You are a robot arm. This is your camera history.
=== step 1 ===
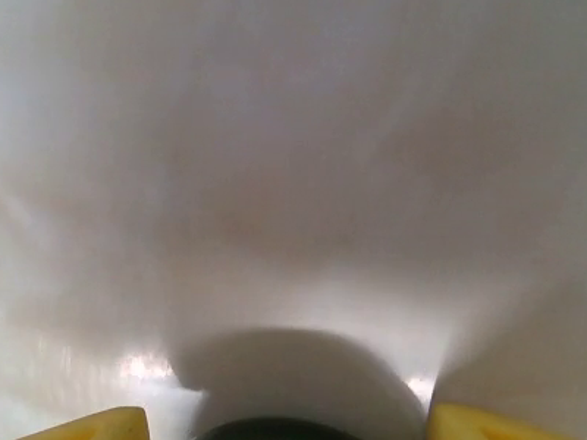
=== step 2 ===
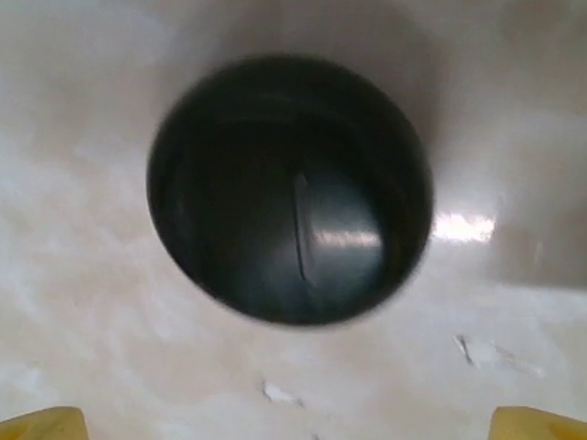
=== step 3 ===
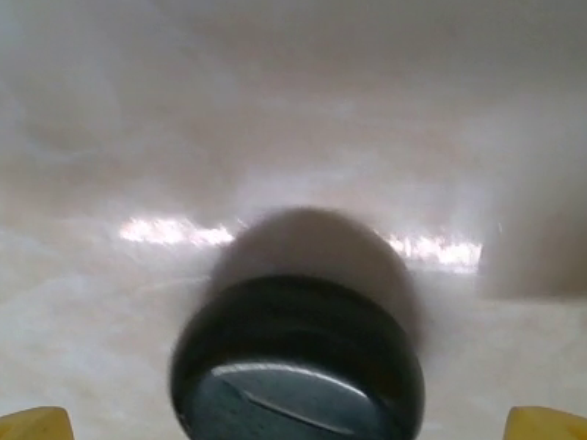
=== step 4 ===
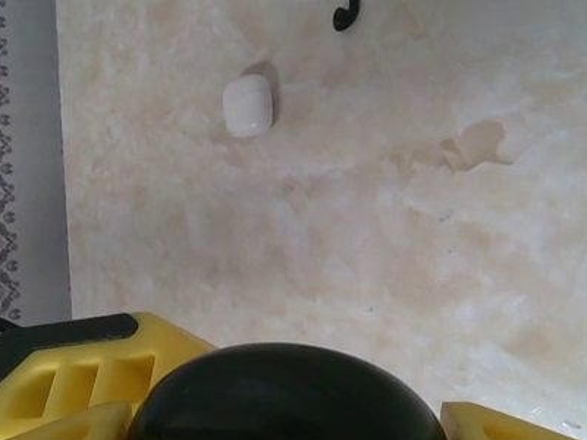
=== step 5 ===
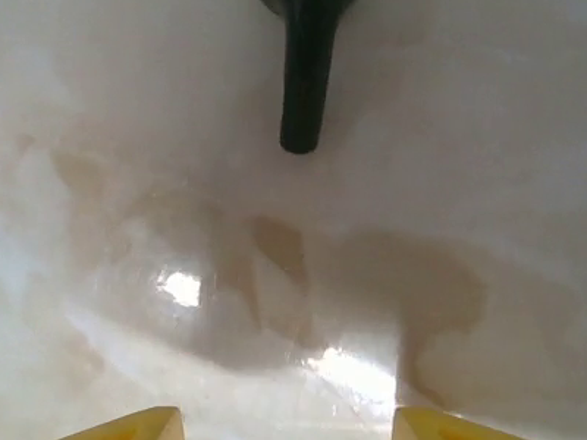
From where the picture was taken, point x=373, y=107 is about 85 mm away.
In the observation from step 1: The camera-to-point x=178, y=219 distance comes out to 87 mm.
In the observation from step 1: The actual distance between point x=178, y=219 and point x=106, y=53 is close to 26 mm.
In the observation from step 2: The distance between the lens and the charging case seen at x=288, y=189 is 89 mm.
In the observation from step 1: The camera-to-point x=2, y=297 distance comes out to 100 mm.
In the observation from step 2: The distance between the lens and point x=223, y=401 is 151 mm.
